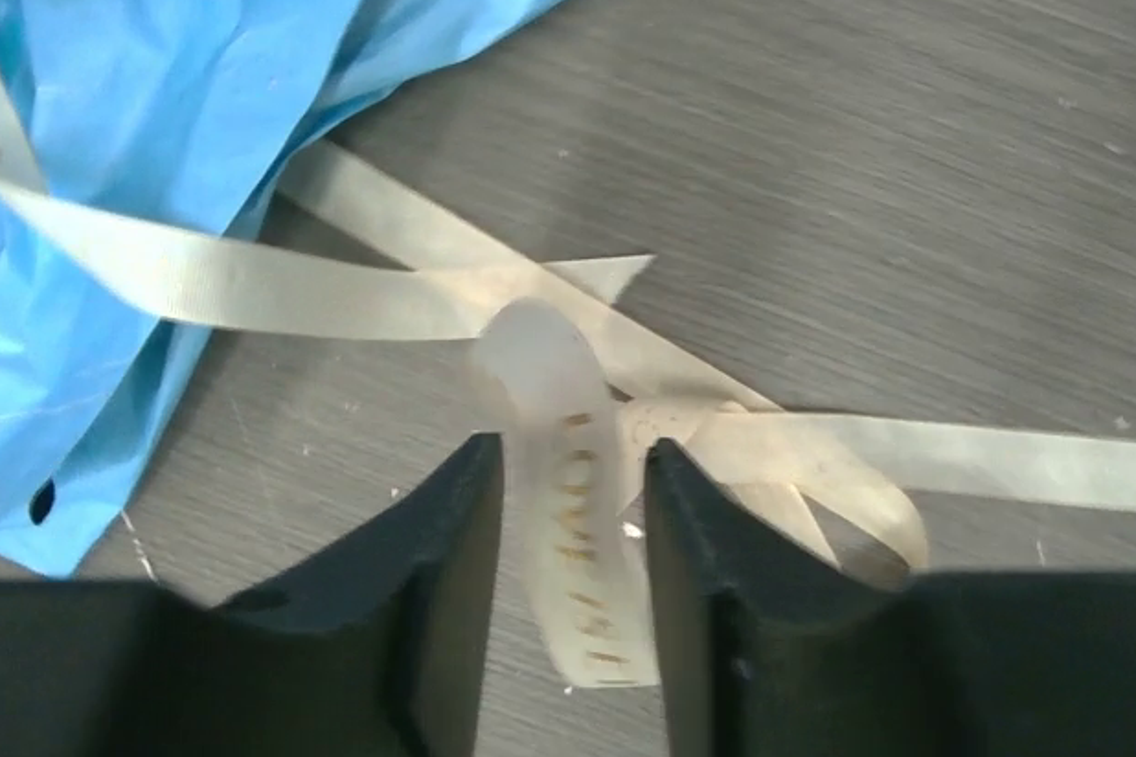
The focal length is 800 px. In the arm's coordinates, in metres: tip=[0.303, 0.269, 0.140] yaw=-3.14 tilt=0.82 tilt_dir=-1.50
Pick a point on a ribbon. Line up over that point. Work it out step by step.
Ribbon: pixel (120, 250)
Spot straight below the gripper: (597, 388)
Offset right in the image ~ -0.117 m
Offset up in the image ~ 0.041 m
Image right, in the arm's axes = (cos(yaw), sin(yaw)) = (cos(-3.14), sin(-3.14)) = (-1.000, -0.002)
Image up, in the arm's axes = (-sin(yaw), cos(yaw)) = (0.002, -1.000)
Move = offset right * image right + offset up * image up = -0.117 * (-1.000, -0.002) + 0.041 * (0.002, -1.000) = (0.117, -0.041) m
Goal = tip + move = (0.303, 0.269) + (0.117, -0.041) = (0.420, 0.228) m
Distance to move = sqrt(0.117**2 + (-0.041)**2) = 0.124 m
Already lined up (within 0.02 m)? 0.124 >= 0.02, so no
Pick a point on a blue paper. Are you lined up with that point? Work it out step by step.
Blue paper: pixel (201, 30)
Spot straight below the gripper: (597, 388)
Offset right in the image ~ -0.105 m
Offset up in the image ~ 0.102 m
Image right, in the arm's axes = (cos(yaw), sin(yaw)) = (cos(-3.14), sin(-3.14)) = (-1.000, -0.002)
Image up, in the arm's axes = (-sin(yaw), cos(yaw)) = (0.002, -1.000)
Move = offset right * image right + offset up * image up = -0.105 * (-1.000, -0.002) + 0.102 * (0.002, -1.000) = (0.105, -0.102) m
Goal = tip + move = (0.303, 0.269) + (0.105, -0.102) = (0.408, 0.167) m
Distance to move = sqrt(0.105**2 + (-0.102)**2) = 0.146 m
Lined up (within 0.02 m)? 0.146 >= 0.02, so no
